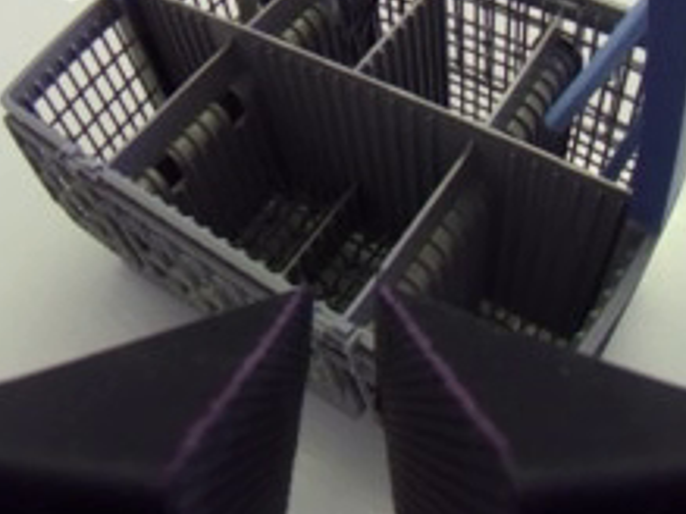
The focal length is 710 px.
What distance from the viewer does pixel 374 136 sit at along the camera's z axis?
9.48 inches

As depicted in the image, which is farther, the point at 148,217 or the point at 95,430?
the point at 148,217

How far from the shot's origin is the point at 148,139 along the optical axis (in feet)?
0.785

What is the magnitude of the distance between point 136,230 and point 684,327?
0.229 meters

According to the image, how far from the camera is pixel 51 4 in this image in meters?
0.461

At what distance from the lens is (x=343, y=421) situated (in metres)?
0.290

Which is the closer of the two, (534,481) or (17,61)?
(534,481)

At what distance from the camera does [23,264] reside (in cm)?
34.9

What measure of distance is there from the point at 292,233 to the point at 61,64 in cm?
12.0

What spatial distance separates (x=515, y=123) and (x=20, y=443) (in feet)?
0.698

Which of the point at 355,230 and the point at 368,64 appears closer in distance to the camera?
the point at 368,64

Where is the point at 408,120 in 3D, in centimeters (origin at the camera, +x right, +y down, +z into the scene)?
(2.1, -4.3, 22.4)

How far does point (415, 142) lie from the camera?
23.0 centimetres

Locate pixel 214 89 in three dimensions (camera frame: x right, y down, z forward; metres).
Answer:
(-0.047, -0.061, 0.253)

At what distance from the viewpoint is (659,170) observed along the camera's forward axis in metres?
0.160

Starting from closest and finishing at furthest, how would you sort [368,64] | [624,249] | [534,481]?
[534,481] → [624,249] → [368,64]

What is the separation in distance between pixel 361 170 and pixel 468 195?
0.053 meters

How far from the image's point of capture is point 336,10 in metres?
0.274

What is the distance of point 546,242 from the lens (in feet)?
0.745

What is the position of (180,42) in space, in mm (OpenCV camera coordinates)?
(-67, -85, 273)

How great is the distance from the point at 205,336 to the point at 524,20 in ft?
0.711

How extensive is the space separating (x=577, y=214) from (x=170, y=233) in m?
0.125

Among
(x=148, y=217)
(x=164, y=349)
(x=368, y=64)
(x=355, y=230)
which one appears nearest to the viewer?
(x=164, y=349)
